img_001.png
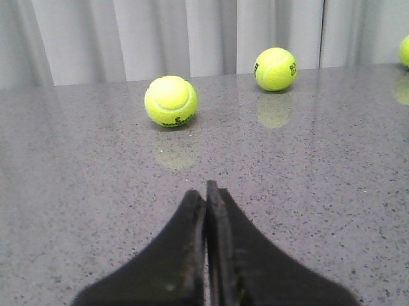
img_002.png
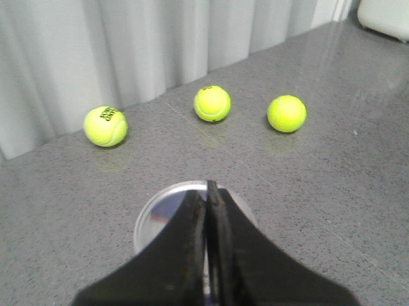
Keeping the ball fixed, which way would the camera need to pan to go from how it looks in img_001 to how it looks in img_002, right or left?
right
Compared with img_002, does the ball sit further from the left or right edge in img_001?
left
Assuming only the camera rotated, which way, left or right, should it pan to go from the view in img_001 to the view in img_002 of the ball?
right
